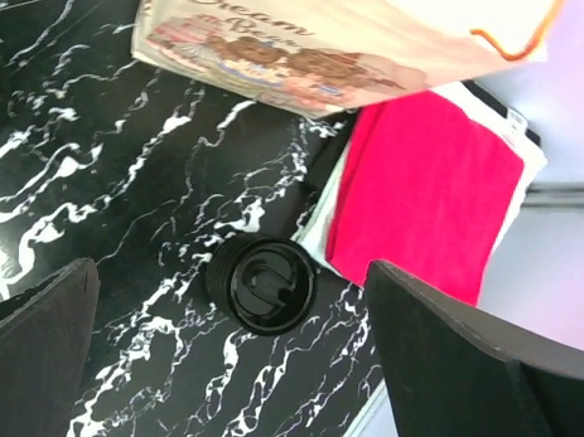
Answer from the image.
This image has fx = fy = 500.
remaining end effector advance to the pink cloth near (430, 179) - 286 mm
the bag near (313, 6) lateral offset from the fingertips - Right 48 mm
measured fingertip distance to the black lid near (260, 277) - 308 mm
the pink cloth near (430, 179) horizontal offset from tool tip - Right 216 mm
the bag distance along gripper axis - 192 mm
